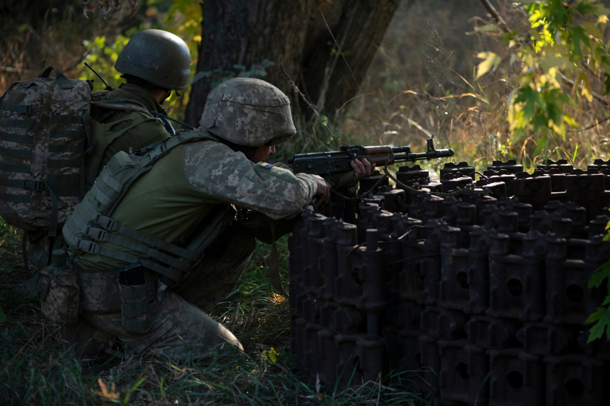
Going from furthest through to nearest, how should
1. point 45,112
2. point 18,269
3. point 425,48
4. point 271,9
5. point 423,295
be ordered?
point 425,48
point 271,9
point 18,269
point 45,112
point 423,295

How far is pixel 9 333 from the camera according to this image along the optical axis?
7828 mm

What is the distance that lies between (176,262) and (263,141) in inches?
36.7

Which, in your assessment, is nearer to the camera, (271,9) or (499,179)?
(499,179)

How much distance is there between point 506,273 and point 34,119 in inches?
162

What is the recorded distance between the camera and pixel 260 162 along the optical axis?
6.79 metres

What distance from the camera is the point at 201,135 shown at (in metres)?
6.84

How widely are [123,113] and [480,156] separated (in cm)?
552

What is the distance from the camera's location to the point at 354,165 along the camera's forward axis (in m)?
8.07

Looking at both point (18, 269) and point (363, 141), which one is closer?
point (18, 269)

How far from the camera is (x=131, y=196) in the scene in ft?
22.6

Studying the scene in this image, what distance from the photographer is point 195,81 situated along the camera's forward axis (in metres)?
14.0

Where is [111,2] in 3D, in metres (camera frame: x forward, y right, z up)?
(10.82, -1.83, 1.89)

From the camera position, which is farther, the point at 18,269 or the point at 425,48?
the point at 425,48

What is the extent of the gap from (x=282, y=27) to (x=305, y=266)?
7.56 meters

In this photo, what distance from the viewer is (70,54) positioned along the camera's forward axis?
24484 mm

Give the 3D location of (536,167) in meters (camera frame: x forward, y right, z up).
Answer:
(9.60, 1.94, 0.30)

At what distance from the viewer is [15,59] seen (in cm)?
2059

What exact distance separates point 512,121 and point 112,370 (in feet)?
9.45

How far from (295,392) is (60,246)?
3.00 m

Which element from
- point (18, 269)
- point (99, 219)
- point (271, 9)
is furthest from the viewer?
point (271, 9)

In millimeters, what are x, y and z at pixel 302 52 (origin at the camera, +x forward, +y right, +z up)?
(15078, -30, 1983)

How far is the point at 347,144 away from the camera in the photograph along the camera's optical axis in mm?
14555
